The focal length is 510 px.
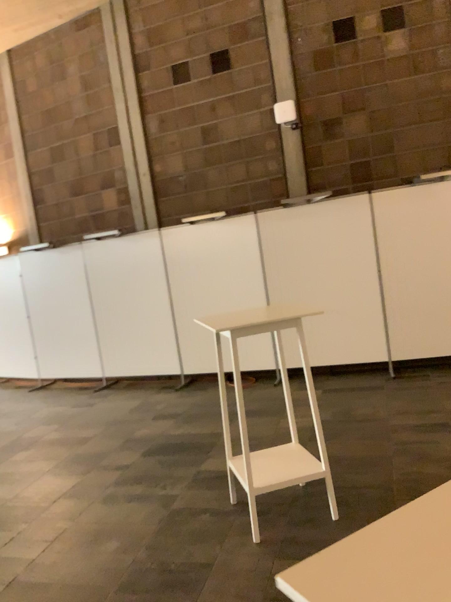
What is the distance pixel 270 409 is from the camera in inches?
180

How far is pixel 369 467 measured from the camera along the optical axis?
10.9ft

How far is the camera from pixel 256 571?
244 centimetres

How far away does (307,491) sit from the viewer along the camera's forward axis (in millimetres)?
3129

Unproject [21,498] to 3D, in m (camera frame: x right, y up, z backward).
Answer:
(-1.45, -1.45, -3.60)

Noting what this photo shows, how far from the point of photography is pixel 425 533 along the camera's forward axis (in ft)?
2.02

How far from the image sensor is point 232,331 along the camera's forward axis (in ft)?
9.39

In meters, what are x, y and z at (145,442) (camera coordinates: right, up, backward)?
(-0.68, -1.27, -4.34)

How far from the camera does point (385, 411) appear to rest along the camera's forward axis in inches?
168

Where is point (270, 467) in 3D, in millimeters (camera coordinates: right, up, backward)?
(262, -992, -2889)

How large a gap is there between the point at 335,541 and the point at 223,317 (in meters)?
1.31

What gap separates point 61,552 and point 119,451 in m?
1.37

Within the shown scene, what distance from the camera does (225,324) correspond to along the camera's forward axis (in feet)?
9.54

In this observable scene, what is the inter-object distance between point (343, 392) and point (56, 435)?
9.10ft

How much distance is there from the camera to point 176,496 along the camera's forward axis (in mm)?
3295

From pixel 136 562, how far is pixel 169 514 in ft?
1.45
